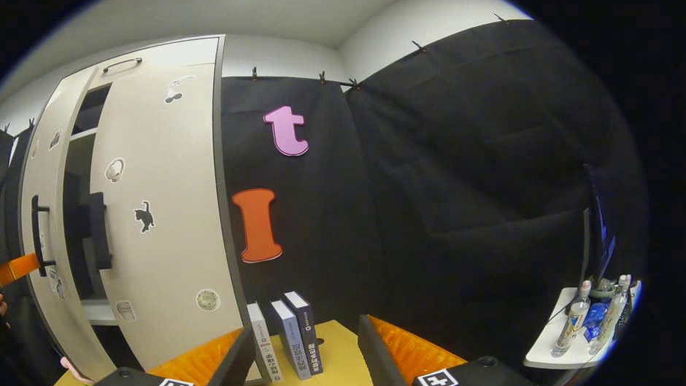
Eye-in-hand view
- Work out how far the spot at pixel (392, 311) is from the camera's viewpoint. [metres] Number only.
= 1.043
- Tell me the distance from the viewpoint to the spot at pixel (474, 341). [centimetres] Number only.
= 69.9
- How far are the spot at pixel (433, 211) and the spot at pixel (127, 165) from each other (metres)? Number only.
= 1.019
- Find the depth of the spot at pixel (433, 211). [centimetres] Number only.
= 94.6
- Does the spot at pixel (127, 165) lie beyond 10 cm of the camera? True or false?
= true
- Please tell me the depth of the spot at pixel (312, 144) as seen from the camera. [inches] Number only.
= 42.6
